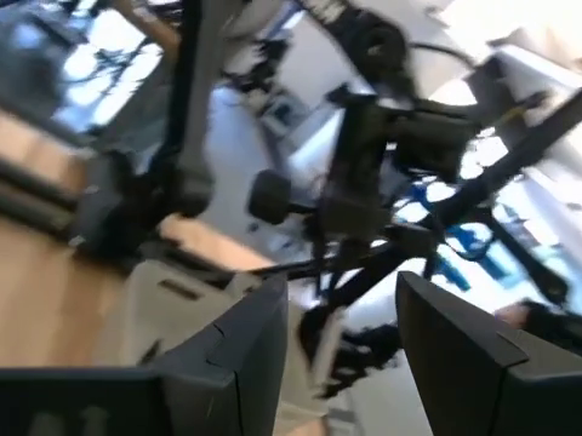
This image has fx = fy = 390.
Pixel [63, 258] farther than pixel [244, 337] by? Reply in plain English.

Estimated 0.39 m.

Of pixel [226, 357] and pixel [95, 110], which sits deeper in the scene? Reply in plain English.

Looks like pixel [95, 110].

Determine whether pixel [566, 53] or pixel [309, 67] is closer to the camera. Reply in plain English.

The nearer one is pixel [566, 53].

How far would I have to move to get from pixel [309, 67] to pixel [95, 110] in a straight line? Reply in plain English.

My estimate is 2.45 m.

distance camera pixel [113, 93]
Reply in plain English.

Maybe 2.51 m.

